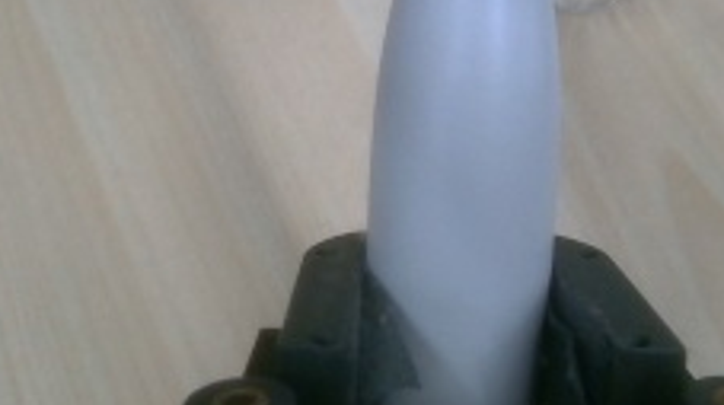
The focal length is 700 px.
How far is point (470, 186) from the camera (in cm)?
8.3
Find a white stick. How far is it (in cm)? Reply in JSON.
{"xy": [467, 94], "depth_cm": 8.1}
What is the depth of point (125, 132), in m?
0.188
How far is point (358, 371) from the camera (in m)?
0.077
